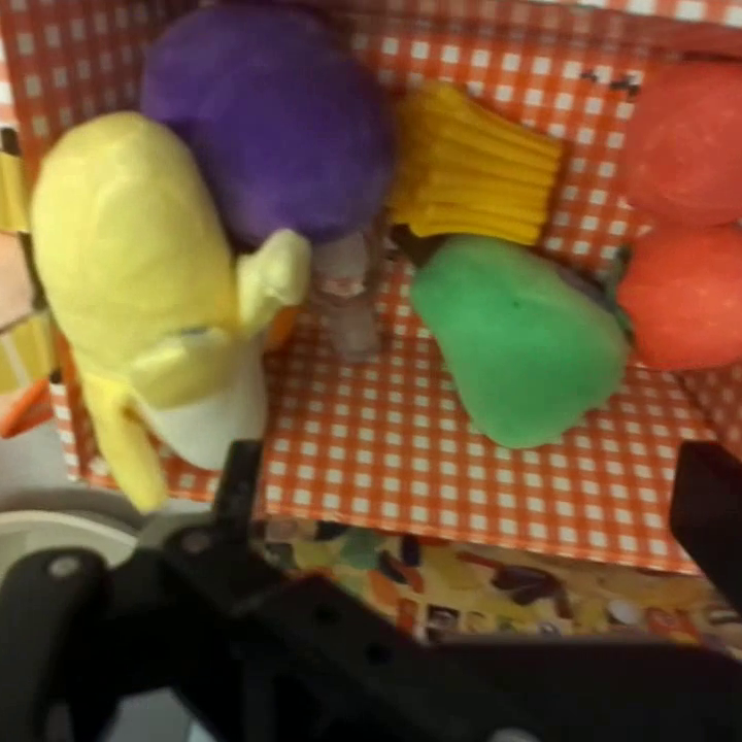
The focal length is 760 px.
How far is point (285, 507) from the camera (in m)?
0.271
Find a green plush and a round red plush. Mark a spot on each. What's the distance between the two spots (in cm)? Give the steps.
Green plush: at (531, 338), depth ≈ 26.2 cm
Round red plush: at (700, 292), depth ≈ 25.0 cm
Difference across the image ≈ 5.4 cm
Depth difference = 26.2 − 25.0 = 1.2 cm
Total distance = √(difference across the image² + depth difference²) = √(5.4² + 1.2²) = 5.5 cm
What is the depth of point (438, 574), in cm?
31.8
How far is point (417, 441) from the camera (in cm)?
29.3
